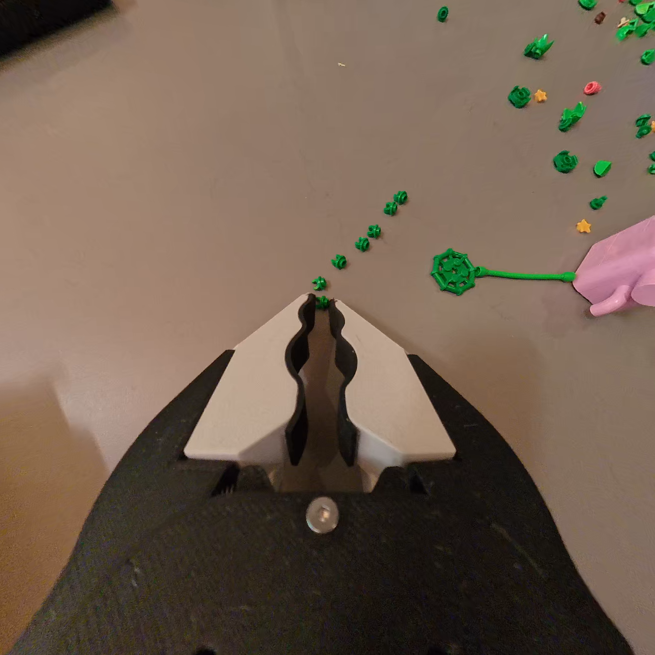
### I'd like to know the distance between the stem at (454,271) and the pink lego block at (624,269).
90 millimeters

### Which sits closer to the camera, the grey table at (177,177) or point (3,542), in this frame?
point (3,542)

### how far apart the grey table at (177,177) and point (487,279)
197 millimeters

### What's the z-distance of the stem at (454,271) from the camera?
172 millimeters

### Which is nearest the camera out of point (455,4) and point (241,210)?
point (241,210)

